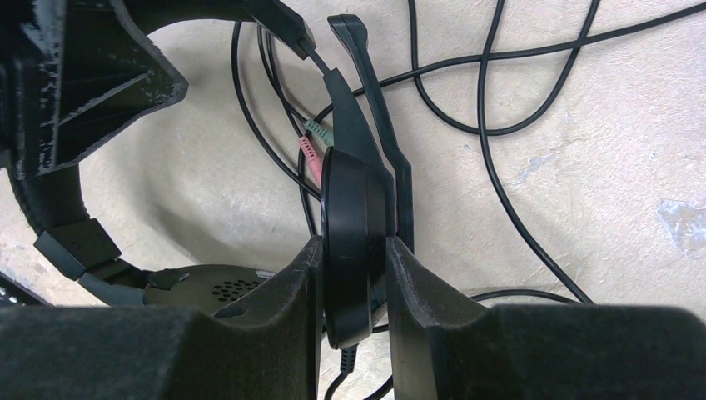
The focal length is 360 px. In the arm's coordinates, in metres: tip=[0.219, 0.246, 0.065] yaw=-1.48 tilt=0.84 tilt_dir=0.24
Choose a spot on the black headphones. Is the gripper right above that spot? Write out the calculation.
Black headphones: at (366, 199)
Going straight down, the gripper lands at: (355, 242)
Error right in the image: about 0.006 m
Error up in the image: about 0.018 m
Image right, in the arm's axes = (cos(yaw), sin(yaw)) = (cos(-1.48), sin(-1.48)) = (0.091, -0.996)
Image up, in the arm's axes = (-sin(yaw), cos(yaw)) = (0.996, 0.091)
Move = error right * image right + error up * image up = 0.006 * (0.091, -0.996) + 0.018 * (0.996, 0.091) = (0.018, -0.004) m
Goal = tip + move = (0.219, 0.246) + (0.018, -0.004) = (0.237, 0.242) m
Length of the move = sqrt(0.018^2 + (-0.004)^2) = 0.018 m
Lined up (within 0.02 m)? 0.018 < 0.02, so yes
